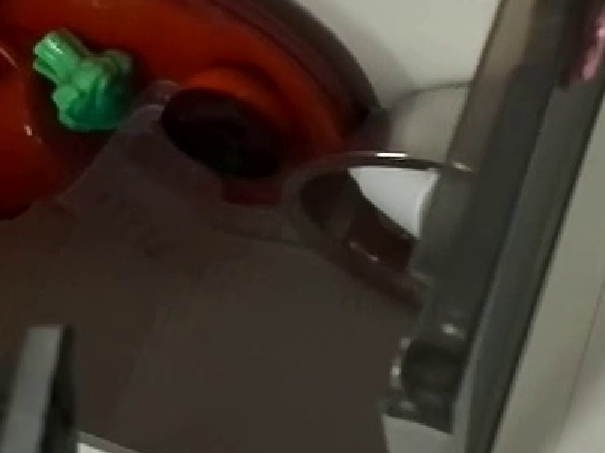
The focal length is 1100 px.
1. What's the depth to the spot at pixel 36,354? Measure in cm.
14 centimeters
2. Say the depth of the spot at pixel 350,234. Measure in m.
0.60 meters
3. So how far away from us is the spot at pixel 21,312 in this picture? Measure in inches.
28 inches
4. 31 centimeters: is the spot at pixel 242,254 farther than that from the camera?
yes
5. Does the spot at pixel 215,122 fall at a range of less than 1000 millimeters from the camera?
yes
